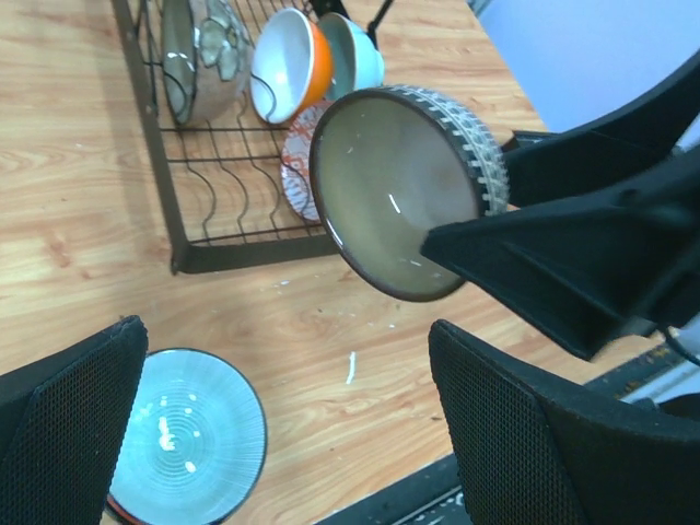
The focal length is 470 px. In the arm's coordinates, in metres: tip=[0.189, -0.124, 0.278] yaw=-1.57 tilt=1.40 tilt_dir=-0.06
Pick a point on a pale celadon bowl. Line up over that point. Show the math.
Pale celadon bowl: at (188, 438)
Where the gripper would land: (174, 437)
Error right in the image ≈ 0.010 m
Error up in the image ≈ 0.001 m
Image right, in the arm's axes = (cos(yaw), sin(yaw)) = (cos(-1.57), sin(-1.57)) = (0.001, -1.000)
Image up, in the arm's axes = (-sin(yaw), cos(yaw)) = (1.000, 0.001)
Move = error right × image right + error up × image up = 0.010 × (0.001, -1.000) + 0.001 × (1.000, 0.001) = (0.001, -0.010) m
New position = tip + move = (0.189, -0.124) + (0.001, -0.010) = (0.190, -0.134) m
Distance to move = √(0.001² + (-0.010)²) = 0.010 m
Already lined up (within 0.02 m)? 0.010 < 0.02, so yes
